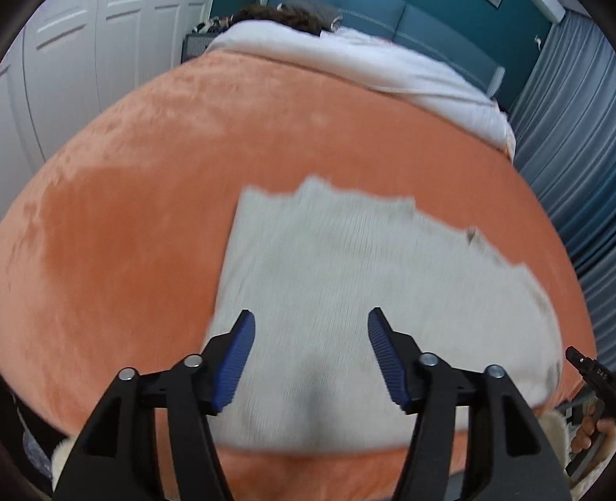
the surface at (111, 189)-to-duvet near (351, 56) depth gap (cm): 45.9
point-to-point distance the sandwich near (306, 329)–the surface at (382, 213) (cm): no sandwich in this image
the surface at (334, 378) camera range (cm): 17.8
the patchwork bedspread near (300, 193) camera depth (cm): can't see any patchwork bedspread
point-to-point distance the surface at (121, 134)–the surface at (128, 198) (cm): 16.5
distance from camera to the bedspread near (153, 190) (cm): 23.7
